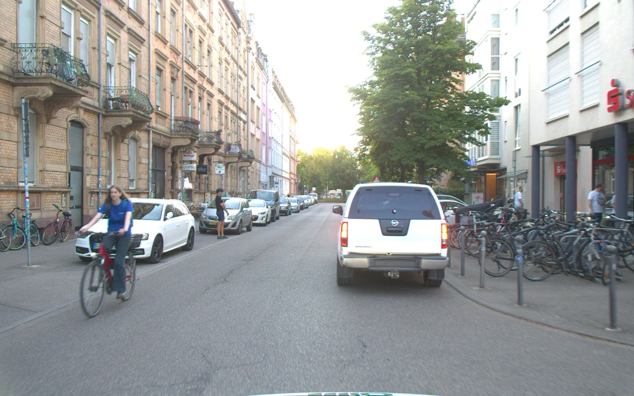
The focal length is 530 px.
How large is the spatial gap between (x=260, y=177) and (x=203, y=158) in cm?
2587

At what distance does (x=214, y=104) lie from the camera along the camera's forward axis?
38.2m

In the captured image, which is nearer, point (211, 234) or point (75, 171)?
point (75, 171)

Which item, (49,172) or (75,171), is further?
(75,171)

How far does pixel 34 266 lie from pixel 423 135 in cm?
1923

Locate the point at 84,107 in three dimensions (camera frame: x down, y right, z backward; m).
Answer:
(-2.83, -8.13, -18.19)

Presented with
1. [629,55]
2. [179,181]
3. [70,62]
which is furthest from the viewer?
[179,181]

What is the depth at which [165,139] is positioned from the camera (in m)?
27.3

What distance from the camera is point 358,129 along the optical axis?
89.9ft

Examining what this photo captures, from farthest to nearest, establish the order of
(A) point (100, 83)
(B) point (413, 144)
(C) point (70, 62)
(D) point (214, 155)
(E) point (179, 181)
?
1. (D) point (214, 155)
2. (E) point (179, 181)
3. (B) point (413, 144)
4. (A) point (100, 83)
5. (C) point (70, 62)

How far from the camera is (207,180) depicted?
36.1m

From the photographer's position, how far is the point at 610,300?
7.49 meters

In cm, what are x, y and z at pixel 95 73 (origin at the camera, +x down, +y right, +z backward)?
(-422, -827, -1950)

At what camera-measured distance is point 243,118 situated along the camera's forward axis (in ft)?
165

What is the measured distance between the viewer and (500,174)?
31971mm

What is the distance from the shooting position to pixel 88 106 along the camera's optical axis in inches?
727

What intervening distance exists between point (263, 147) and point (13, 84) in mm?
49508

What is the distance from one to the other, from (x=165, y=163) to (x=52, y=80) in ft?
44.7

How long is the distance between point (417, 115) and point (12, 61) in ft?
59.4

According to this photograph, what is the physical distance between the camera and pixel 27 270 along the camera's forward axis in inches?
426

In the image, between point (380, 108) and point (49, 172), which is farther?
point (380, 108)

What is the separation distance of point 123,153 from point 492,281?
672 inches

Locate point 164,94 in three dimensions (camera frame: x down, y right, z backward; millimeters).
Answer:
(-4885, -8068, -27346)
